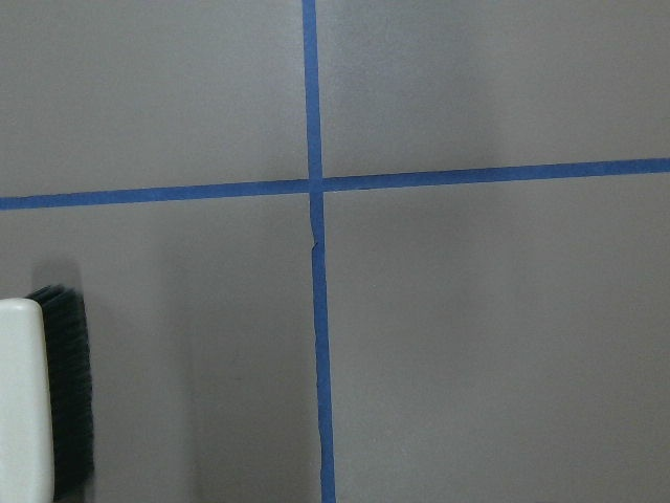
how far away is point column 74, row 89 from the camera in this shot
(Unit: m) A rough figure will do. Estimated at 0.37 m.
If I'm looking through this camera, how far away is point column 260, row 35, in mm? 360 mm or so.
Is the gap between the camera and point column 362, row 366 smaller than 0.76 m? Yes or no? Yes
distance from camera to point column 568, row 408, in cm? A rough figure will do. Depth: 34 cm.
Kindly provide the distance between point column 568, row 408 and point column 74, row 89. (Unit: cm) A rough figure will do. I get 43 cm.
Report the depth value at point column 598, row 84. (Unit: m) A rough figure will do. Depth: 0.34 m.
